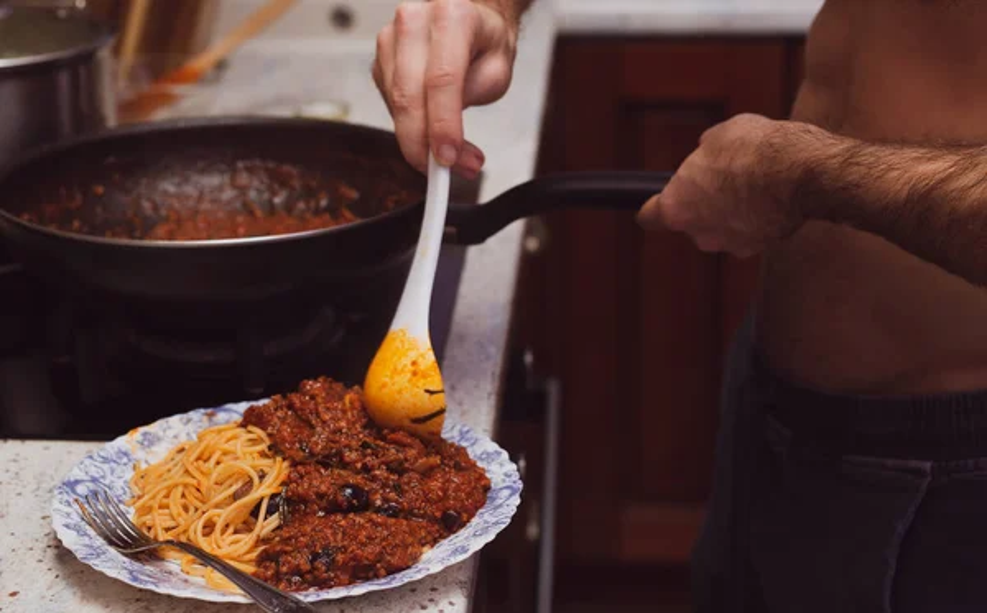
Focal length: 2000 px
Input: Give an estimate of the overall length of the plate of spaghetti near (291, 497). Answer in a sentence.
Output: In real life, the plate of spaghetti near (291, 497) is about 26.3 centimeters long.
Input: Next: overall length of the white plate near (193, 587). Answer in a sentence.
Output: The physical length of the white plate near (193, 587) comes to roughly 26.2 centimeters.
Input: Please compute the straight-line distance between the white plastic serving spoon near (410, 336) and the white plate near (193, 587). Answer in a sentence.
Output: The real-world distance between the white plastic serving spoon near (410, 336) and the white plate near (193, 587) is approximately 23.3 centimeters.
